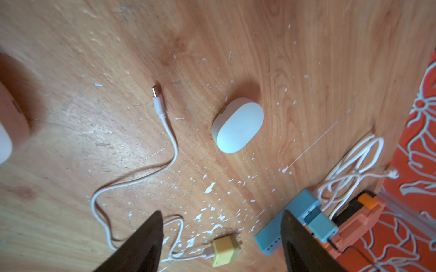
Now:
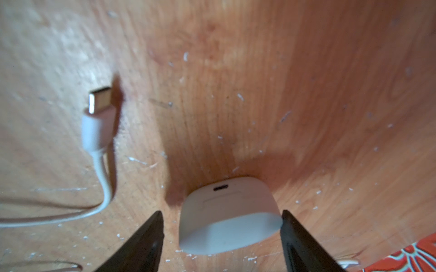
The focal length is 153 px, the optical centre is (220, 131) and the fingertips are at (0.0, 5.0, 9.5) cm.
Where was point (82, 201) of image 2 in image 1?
[165, 158]
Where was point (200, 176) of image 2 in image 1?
[211, 113]
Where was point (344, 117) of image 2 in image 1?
[259, 38]
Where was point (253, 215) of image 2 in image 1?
[243, 107]
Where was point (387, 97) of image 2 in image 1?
[272, 14]
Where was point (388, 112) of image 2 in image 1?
[280, 21]
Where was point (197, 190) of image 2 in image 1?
[214, 121]
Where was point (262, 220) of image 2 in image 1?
[250, 109]
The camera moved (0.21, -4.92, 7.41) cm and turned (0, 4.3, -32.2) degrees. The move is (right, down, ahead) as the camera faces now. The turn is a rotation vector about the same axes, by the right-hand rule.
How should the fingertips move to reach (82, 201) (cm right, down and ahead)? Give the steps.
In image 1: (165, 158)
Lens distortion: small
With the camera's turn undone = (165, 158) rotated by (0, -4.3, 32.2) degrees = (146, 121)
Parallax in y = 121 - 201 = -80 px
Pixels from centre = 121 - 131 = -10 px
Depth = (focal length × move down - pixels from centre × move ahead) / parallax = (153 × (-4.92) - (-10) × 7.41) / (-80) = (-752.76 - (-74.1)) / (-80) = -678.66 / (-80) = 8.5 cm
Right of the camera ≈ -7.7 cm
Down from the camera ≈ 3.6 cm
Offset = (right, down, depth) - fingertips = (-7.7, 3.6, 8.5) - (0.0, 5.0, 9.5) = (-7.7, -1.4, -1.0) cm
Between the fingers? no
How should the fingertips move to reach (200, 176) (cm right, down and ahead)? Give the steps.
In image 1: (211, 113)
Lens distortion: small
With the camera's turn undone = (211, 113) rotated by (0, -4.3, 32.2) degrees = (211, 108)
Parallax in y = 108 - 176 = -68 px
Pixels from centre = 108 - 131 = -23 px
Depth = (focal length × move down - pixels from centre × move ahead) / parallax = (153 × (-4.92) - (-23) × 7.41) / (-68) = (-752.76 - (-170.43)) / (-68) = -582.33 / (-68) = 8.6 cm
Right of the camera = (x - centre x) × depth / focal length = (200 - 220) × 8.6 / 153 = -1.1 cm
Down from the camera = (y - centre y) × depth / focal length = (176 - 131) × 8.6 / 153 = 2.5 cm
Offset = (right, down, depth) - fingertips = (-1.1, 2.5, 8.6) - (0.0, 5.0, 9.5) = (-1.1, -2.5, -0.9) cm
Between the fingers? no
